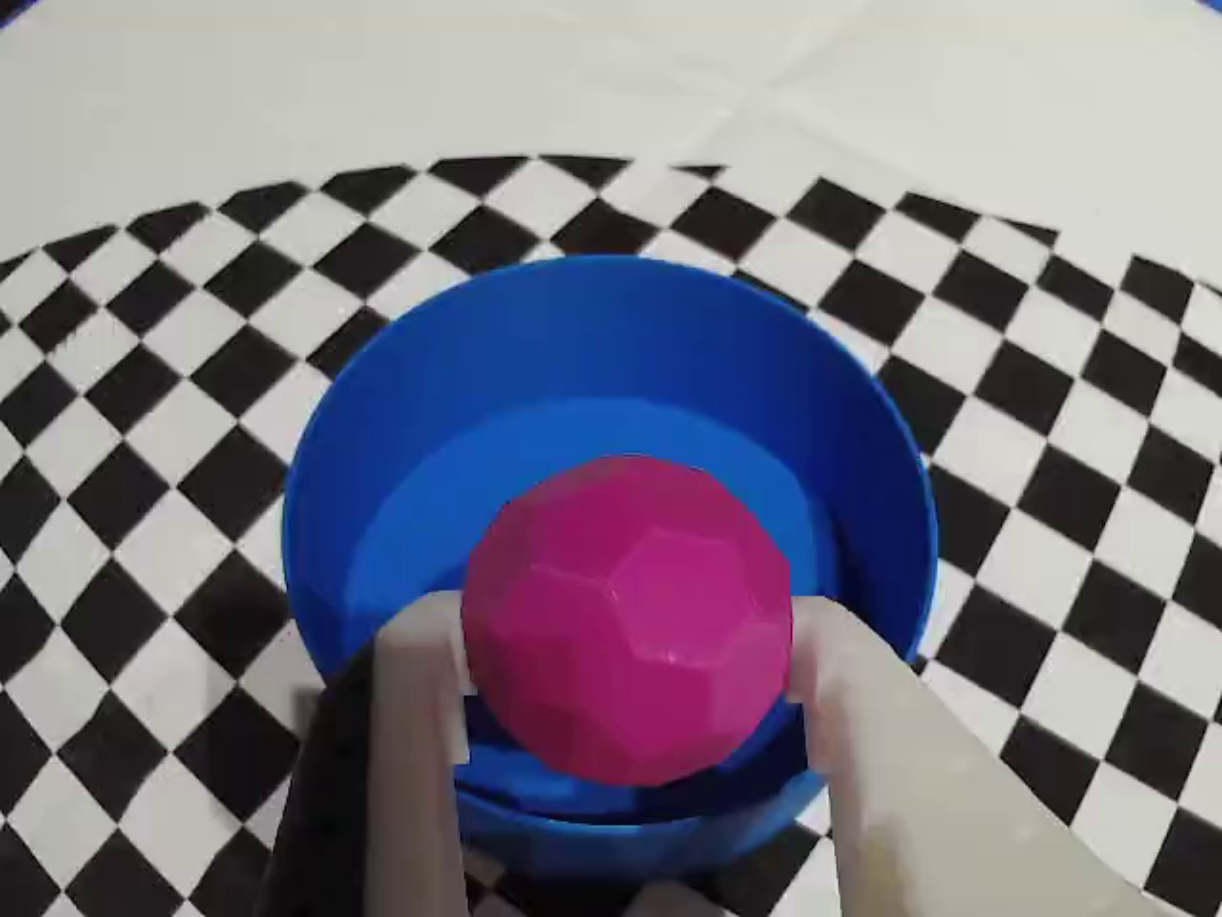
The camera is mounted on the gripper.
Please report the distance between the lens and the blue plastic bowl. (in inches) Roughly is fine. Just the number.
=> 8
